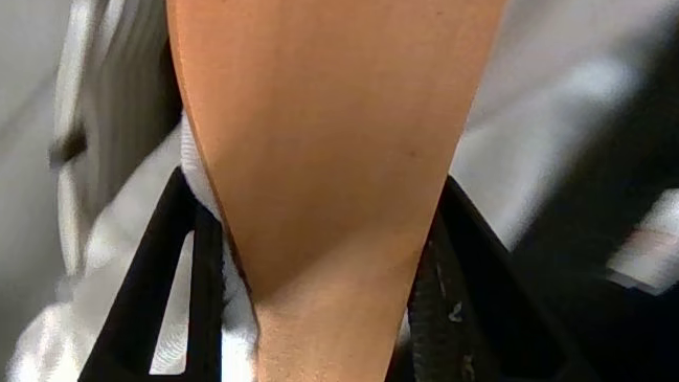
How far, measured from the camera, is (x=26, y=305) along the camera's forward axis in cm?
51.9

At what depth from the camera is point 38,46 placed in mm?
450

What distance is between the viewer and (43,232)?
501mm

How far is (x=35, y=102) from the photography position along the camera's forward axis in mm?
464

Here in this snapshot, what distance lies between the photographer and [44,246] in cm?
50.5
